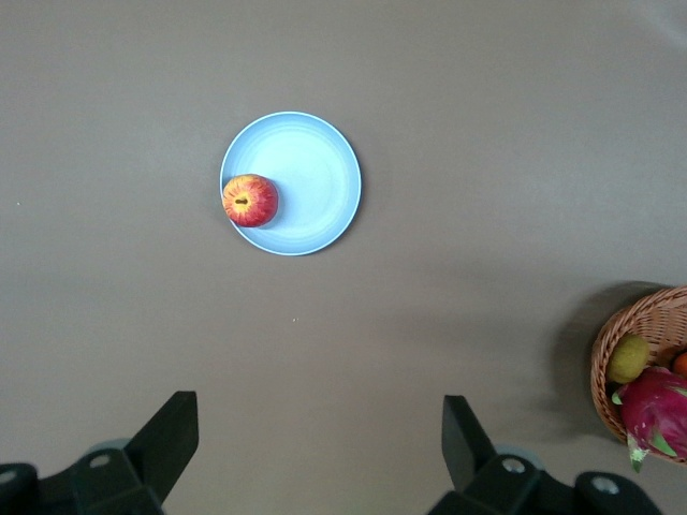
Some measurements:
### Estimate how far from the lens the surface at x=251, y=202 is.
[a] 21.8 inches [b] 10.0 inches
a

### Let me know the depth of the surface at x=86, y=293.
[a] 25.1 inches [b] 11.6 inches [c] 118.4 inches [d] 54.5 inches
a

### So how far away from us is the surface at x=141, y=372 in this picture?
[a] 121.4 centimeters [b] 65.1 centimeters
b

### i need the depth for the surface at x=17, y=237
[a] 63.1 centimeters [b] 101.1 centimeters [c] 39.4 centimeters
a

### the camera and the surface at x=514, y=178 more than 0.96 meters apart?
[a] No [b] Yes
a

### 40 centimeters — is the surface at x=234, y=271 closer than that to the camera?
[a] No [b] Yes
a

